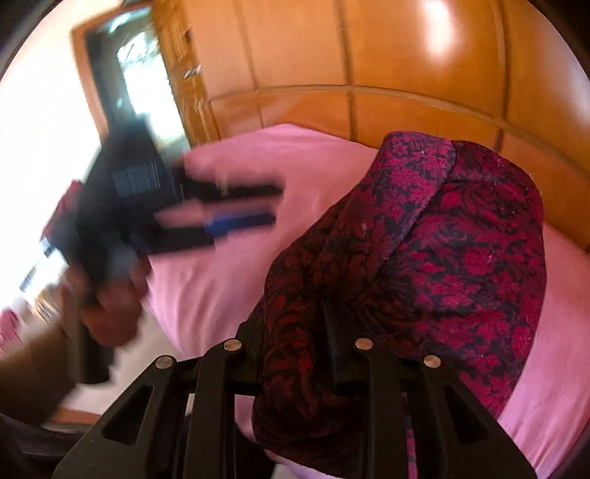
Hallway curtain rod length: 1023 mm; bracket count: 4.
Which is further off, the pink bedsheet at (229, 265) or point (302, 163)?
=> point (302, 163)
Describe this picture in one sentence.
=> A dark red and black patterned piece of bedding is between a black gripper's jaws over a bed, while a hand on the left holds another black gripper.
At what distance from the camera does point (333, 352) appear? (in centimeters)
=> 8.1
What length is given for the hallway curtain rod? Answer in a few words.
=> 1023 mm
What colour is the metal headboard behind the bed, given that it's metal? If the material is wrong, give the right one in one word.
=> Wood
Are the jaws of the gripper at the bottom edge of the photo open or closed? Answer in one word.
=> Open
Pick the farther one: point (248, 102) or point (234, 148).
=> point (248, 102)
